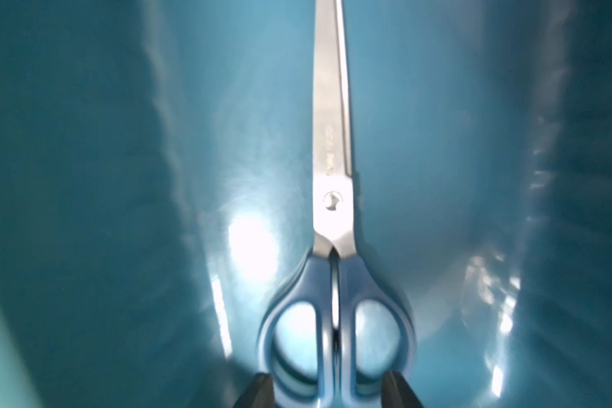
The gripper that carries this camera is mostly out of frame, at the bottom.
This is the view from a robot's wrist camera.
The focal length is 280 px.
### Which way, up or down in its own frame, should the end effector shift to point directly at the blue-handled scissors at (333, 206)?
up

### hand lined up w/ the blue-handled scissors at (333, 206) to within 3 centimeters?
no

